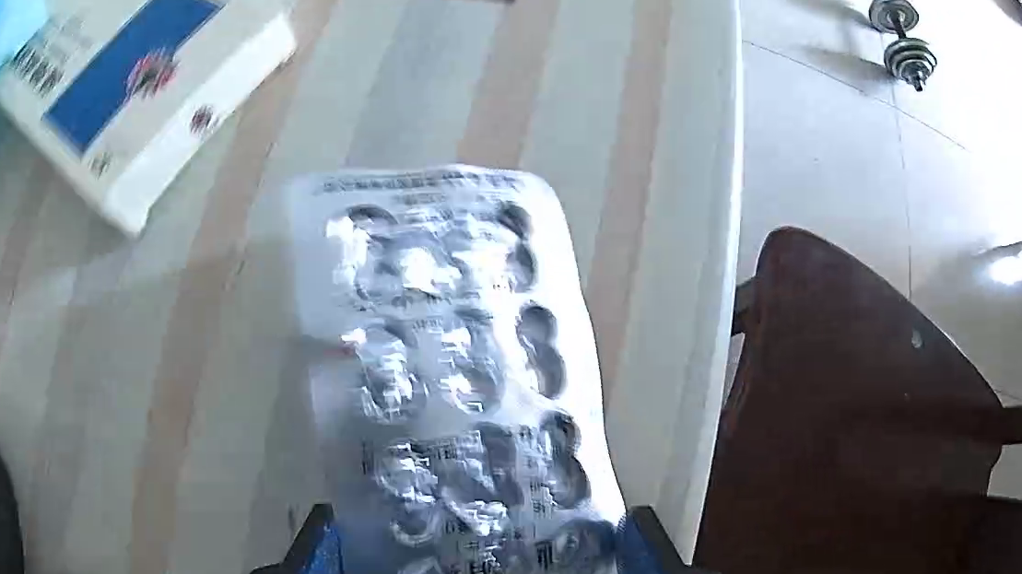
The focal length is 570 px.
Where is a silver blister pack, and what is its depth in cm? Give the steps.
Pixel: (457, 399)
Opposite edges: (318, 434), (600, 384)
Size in pixels = √((600 − 318)² + (434 − 384)²) = 286 px
Physical size ≈ 6.1 cm
Distance from the camera = focal length × physical size ÷ size in pixels = 570 × 6.1 ÷ 286 = 12.2 cm
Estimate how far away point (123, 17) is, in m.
0.13
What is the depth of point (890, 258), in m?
0.91
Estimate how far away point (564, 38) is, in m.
0.15
